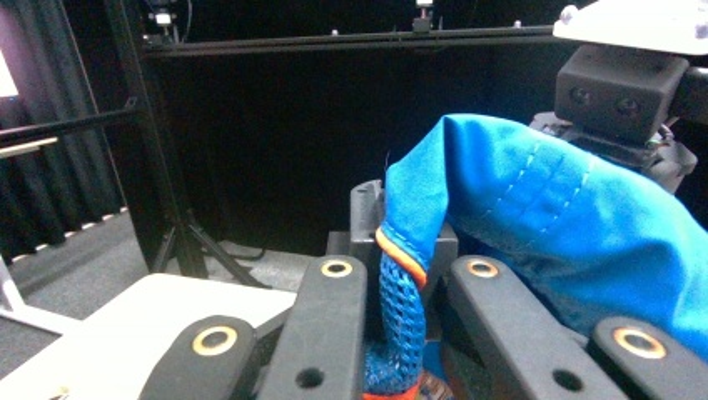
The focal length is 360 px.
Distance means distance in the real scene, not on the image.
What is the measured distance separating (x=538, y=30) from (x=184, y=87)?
129.8 centimetres

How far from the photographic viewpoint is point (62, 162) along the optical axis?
6.595 feet

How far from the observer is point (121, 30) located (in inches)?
44.58

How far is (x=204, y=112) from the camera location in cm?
152.9

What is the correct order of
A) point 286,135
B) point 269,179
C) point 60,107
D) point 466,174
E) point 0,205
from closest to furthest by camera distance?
point 466,174 < point 286,135 < point 269,179 < point 0,205 < point 60,107

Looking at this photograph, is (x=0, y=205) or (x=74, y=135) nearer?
(x=0, y=205)

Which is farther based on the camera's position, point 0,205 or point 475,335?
point 0,205

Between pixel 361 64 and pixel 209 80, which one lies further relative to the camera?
pixel 209 80

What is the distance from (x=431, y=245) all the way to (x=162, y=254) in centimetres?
159.3

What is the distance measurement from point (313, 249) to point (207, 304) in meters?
1.11

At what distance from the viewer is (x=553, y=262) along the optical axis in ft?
0.30

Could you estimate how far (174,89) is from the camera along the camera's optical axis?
1.45 meters

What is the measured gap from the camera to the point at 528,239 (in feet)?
0.29

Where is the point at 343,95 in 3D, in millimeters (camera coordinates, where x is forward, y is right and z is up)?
(1302, -40, 377)

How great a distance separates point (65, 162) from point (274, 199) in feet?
4.49

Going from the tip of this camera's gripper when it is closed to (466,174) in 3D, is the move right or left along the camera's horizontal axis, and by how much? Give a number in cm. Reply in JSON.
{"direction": "right", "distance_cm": 1.7}

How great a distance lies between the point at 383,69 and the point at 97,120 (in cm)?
96.4

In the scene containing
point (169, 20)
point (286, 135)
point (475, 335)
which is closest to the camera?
point (475, 335)

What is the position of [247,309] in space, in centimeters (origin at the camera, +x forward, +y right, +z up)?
(54.8, -16.1, -16.5)

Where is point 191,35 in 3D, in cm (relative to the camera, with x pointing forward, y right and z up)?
(139.4, -63.1, 63.9)

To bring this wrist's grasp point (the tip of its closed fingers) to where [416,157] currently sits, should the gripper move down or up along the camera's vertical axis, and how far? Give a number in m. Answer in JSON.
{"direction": "up", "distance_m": 0.018}

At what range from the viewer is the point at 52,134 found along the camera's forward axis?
3.628 feet

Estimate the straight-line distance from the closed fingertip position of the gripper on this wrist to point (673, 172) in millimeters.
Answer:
138

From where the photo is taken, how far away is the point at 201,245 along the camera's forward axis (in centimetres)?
158.1

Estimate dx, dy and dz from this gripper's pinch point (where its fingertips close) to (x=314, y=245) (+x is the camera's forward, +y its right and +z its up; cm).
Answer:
(154.0, -18.9, -19.9)

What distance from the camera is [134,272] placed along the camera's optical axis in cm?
174.2

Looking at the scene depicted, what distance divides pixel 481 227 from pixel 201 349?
0.227 ft
